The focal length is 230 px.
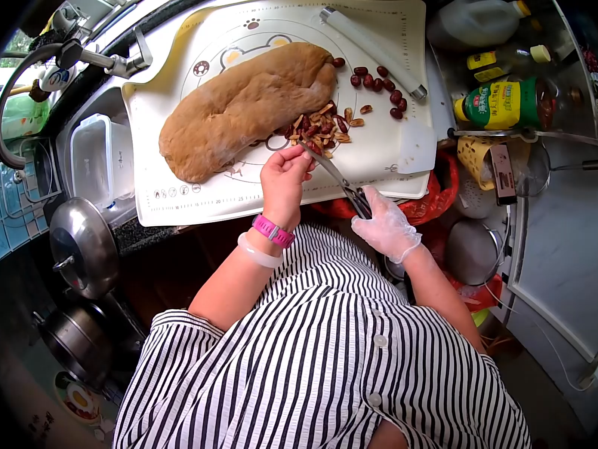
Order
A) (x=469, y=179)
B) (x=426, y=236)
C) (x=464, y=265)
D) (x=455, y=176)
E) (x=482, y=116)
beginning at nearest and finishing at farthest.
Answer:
1. (x=482, y=116)
2. (x=455, y=176)
3. (x=469, y=179)
4. (x=464, y=265)
5. (x=426, y=236)

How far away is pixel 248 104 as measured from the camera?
35.1 centimetres

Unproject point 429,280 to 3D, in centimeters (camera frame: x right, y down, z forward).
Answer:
(19.2, 8.3, 29.0)

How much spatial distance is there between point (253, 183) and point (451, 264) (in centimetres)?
72.1

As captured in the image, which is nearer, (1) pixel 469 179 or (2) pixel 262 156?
(2) pixel 262 156

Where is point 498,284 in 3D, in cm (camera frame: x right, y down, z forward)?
(65.9, 20.0, 52.4)

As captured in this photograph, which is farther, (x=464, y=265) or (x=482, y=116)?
(x=464, y=265)

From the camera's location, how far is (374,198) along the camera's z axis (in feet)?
1.148

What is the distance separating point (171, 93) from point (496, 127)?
0.641 m

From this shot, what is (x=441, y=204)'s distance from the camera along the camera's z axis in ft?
1.696

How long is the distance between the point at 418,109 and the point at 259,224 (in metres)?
0.390

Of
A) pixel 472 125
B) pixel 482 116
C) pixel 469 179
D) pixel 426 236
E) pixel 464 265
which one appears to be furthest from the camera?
pixel 426 236

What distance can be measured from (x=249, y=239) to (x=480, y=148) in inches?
17.84

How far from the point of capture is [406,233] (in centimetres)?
31.7

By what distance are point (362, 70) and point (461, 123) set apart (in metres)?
0.238

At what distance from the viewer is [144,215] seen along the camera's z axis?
464 mm

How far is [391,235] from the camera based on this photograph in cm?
31.5

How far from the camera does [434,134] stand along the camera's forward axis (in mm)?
392

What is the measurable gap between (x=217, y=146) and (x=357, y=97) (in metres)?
0.279

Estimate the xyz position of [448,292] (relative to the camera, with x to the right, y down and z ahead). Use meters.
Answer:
(0.222, 0.102, 0.280)

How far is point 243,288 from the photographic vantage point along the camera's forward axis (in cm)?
30.8

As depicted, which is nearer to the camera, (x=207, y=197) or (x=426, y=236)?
(x=207, y=197)

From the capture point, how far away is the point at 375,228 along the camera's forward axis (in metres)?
0.328
